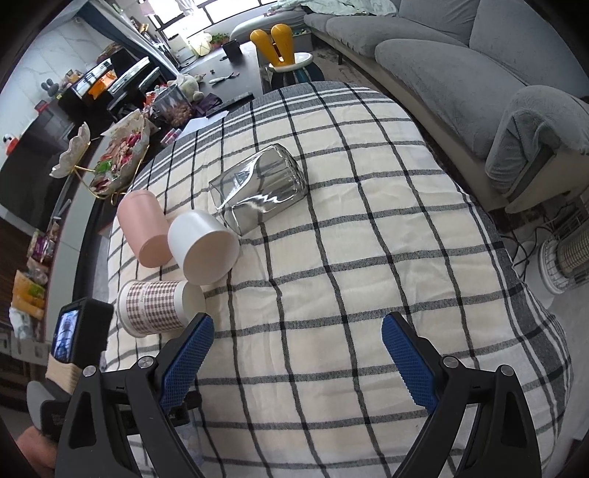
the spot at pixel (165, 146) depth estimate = 57.5 cm.
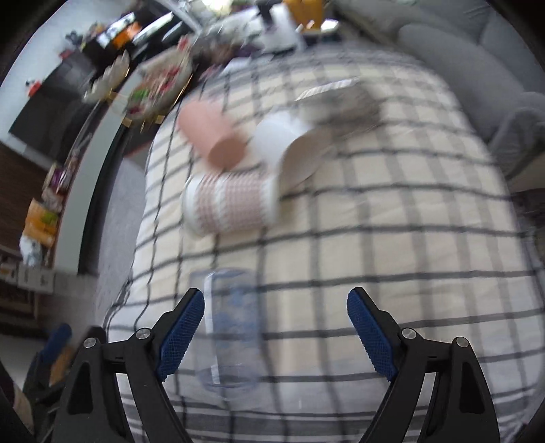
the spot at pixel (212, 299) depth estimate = 23.1 cm.
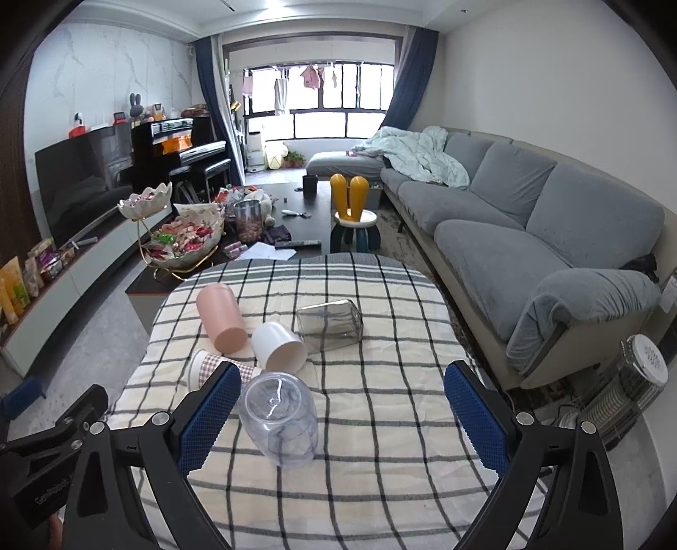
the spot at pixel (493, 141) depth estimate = 155.9 cm.
